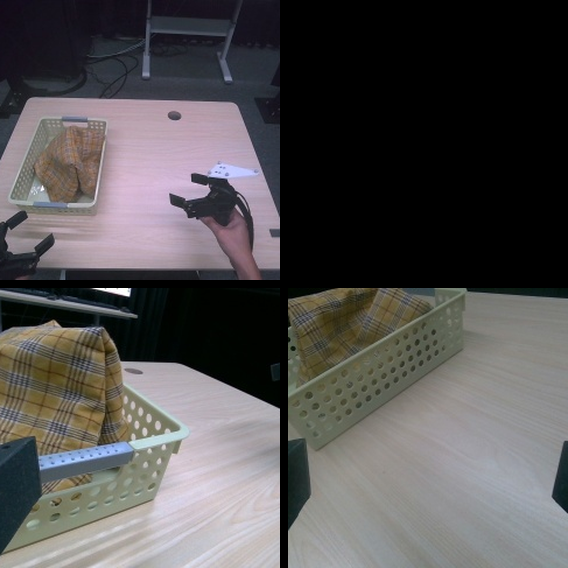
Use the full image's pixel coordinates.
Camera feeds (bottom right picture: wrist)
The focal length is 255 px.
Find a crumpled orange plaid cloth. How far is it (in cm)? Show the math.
Position in the image: (338, 317)
Edge pixels: (297, 340), (428, 311)
Span in the image = sqrt((428 - 297)**2 + (340 - 311)**2) = 134 px
Physical span ~ 15.6 cm
Depth = focal length * physical span / span in the image = 255 * 15.6 / 134 = 29.7 cm
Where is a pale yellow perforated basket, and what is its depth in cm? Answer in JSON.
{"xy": [351, 376], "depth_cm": 28.5}
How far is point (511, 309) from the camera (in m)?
0.456
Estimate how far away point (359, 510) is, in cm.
23.3
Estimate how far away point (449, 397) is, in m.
0.319
